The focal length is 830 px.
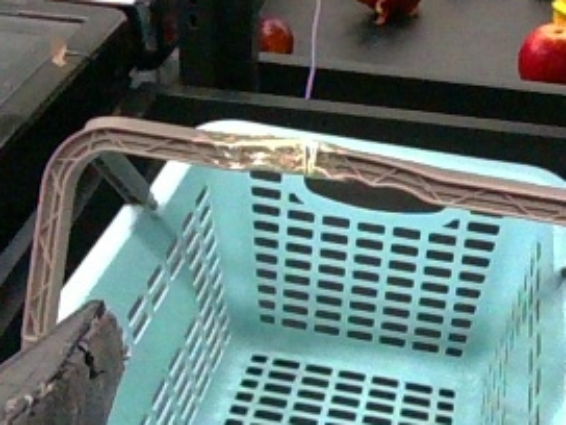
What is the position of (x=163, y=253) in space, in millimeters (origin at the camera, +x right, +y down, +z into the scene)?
(-81, 27, 585)

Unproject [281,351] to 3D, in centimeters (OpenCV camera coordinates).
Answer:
(0.1, 11.7, 71.4)

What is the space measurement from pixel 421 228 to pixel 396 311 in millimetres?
87

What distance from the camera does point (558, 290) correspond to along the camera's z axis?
0.49m

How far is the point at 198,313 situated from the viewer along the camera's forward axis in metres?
0.66

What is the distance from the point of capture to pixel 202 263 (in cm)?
65.9

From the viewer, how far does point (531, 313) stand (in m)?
0.54

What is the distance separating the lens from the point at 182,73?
96.1cm

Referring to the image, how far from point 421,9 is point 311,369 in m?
0.81

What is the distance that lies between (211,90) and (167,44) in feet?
0.26

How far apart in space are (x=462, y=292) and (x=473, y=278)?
17 millimetres

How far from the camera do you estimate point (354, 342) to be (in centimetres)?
71.4

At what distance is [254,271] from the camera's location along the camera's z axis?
0.70 metres

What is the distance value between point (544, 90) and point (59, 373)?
97.0 centimetres

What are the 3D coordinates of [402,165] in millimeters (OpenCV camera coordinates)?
(53, -21, 363)

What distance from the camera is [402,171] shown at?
36.3cm

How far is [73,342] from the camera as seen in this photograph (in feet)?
0.30

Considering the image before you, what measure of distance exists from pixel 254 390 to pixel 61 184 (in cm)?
30.4
